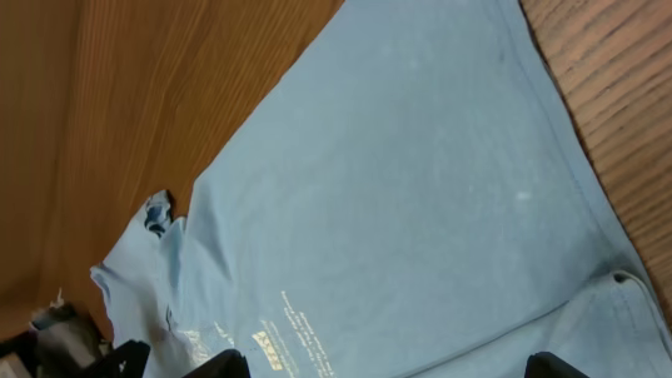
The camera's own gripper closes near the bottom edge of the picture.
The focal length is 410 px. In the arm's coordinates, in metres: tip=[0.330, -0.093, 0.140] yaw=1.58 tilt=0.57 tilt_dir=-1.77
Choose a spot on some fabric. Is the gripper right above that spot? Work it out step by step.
Fabric: at (396, 250)
Spot straight below the gripper: (536, 216)
Error right in the picture ~ -0.087 m
Error up in the picture ~ -0.039 m
Picture right, in the arm's axes = (cos(yaw), sin(yaw)) = (cos(1.58), sin(1.58)) = (-0.009, 1.000)
Picture up, in the arm's axes = (-sin(yaw), cos(yaw)) = (-1.000, -0.009)
Move = error right * picture right + error up * picture up = -0.087 * (-0.009, 1.000) + (-0.039) * (-1.000, -0.009) = (0.040, -0.087) m
Target = tip + move = (0.330, -0.093) + (0.040, -0.087) = (0.370, -0.180) m
Length of the move = sqrt(0.040**2 + (-0.087)**2) = 0.096 m
Lined up (within 0.02 m)? 0.096 >= 0.02, so no
